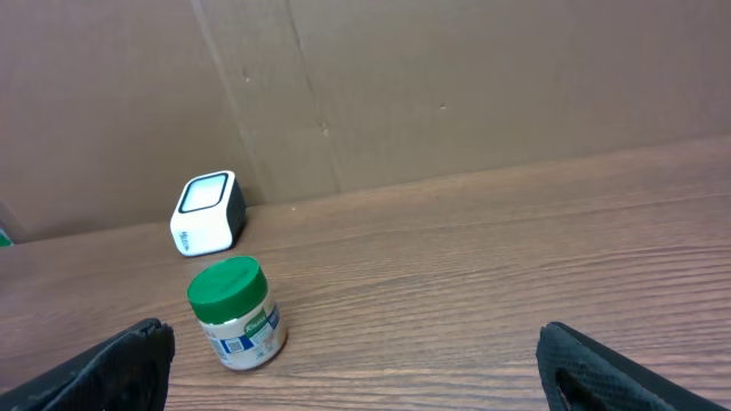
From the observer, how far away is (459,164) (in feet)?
1.993

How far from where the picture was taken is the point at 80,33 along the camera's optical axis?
595 mm

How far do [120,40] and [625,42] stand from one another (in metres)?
0.752

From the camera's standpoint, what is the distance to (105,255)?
0.651 metres

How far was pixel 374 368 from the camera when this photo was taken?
0.309m

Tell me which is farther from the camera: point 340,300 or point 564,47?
point 564,47

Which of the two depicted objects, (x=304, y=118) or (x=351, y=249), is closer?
(x=351, y=249)

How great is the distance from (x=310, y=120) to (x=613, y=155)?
467 millimetres

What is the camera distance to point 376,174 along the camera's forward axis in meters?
0.636

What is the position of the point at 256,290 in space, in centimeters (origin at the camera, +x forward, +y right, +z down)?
(31.5, -9.0, 7.4)

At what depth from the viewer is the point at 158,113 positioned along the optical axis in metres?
0.642

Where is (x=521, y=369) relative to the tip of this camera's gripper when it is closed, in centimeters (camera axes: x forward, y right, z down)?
(18.2, 12.0, 9.0)

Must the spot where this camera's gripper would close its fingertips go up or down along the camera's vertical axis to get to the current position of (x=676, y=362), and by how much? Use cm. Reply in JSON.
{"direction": "down", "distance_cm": 7.5}

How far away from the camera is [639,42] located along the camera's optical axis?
1.622ft

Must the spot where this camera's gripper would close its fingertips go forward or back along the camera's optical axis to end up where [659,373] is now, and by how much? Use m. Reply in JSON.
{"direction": "forward", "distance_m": 0.155}

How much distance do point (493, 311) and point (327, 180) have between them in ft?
1.291

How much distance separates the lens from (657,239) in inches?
14.50

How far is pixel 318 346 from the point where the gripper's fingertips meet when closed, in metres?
0.273

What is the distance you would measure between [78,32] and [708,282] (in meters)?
0.874

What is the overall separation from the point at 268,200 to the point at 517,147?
44.1 cm

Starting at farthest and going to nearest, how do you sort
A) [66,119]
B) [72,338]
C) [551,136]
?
1. [66,119]
2. [551,136]
3. [72,338]

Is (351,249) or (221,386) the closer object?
(221,386)

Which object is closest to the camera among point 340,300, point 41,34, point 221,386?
point 221,386

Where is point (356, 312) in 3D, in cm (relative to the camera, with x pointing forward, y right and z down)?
(37.5, -0.5, 11.0)

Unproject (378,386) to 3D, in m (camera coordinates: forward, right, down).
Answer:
(0.292, 0.013, 0.145)

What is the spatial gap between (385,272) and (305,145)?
0.299 meters

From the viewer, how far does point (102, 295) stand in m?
0.526
